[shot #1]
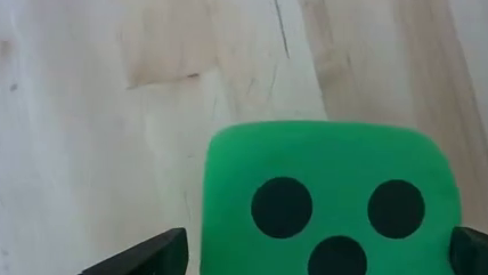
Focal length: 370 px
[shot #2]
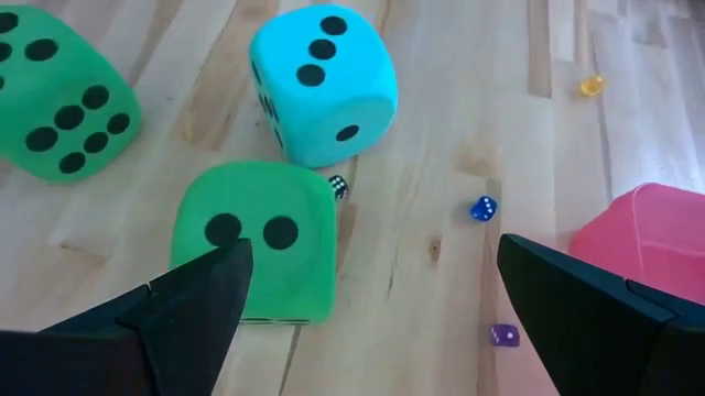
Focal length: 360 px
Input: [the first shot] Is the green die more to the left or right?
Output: Right.
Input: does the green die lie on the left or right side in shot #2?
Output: Left.
